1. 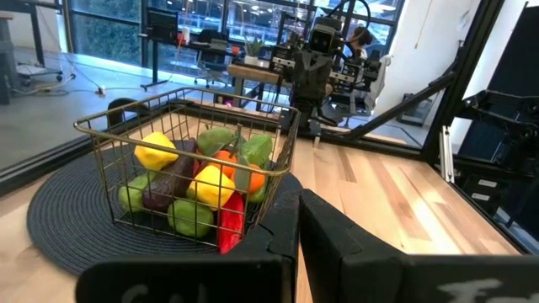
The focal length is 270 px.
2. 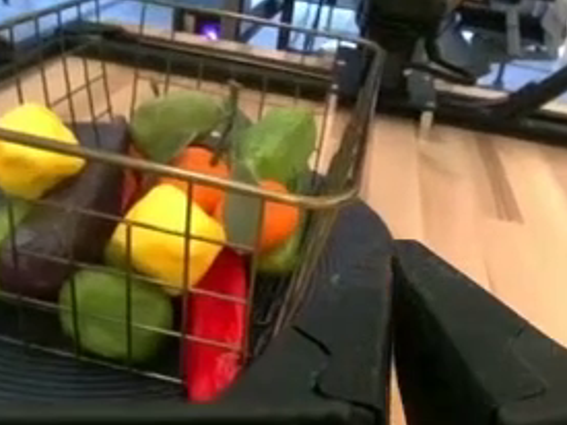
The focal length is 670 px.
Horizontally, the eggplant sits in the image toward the left.
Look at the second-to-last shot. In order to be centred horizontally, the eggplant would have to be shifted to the right.
